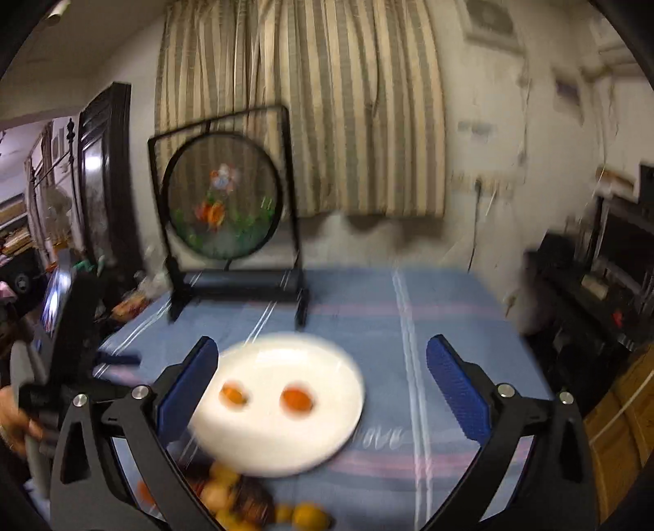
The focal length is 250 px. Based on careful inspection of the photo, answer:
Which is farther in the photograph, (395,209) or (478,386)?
(395,209)

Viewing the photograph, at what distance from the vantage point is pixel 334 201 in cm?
108.8

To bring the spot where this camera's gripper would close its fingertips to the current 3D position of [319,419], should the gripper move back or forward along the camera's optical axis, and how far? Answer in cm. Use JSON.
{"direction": "forward", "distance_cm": 16.7}

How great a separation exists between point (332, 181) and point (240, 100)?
567mm

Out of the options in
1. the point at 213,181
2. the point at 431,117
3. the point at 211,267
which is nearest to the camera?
the point at 213,181

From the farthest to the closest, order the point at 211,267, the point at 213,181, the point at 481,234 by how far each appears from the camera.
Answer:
1. the point at 481,234
2. the point at 211,267
3. the point at 213,181

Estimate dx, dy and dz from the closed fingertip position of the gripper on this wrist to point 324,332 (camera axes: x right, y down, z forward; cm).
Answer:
(-0.1, 9.2, 35.5)

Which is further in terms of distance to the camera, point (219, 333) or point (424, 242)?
point (424, 242)

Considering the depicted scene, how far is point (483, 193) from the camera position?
953mm

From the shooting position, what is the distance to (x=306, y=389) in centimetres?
34.8

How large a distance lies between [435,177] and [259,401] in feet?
3.071

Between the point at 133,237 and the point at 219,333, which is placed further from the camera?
the point at 133,237

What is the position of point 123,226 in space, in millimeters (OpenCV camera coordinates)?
(-1279, -258, 1212)

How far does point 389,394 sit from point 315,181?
0.893m

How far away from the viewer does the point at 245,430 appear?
0.279m

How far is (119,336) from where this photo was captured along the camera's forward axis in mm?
442

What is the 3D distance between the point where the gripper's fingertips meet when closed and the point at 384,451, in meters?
0.235

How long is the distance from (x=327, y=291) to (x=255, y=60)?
1016 millimetres

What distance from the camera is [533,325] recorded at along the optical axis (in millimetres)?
1145

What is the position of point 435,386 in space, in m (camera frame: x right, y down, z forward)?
(0.166, 0.179, 0.318)

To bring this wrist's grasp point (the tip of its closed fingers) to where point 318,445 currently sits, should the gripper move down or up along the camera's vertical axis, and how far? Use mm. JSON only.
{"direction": "down", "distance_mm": 185}

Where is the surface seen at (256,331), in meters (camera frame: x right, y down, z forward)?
(-0.143, 0.136, 0.502)

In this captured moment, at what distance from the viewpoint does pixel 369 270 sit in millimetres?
691

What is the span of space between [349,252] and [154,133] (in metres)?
1.360

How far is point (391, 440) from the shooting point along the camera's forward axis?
256mm

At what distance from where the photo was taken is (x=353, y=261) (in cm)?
122.9

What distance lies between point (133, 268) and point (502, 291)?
223.3cm
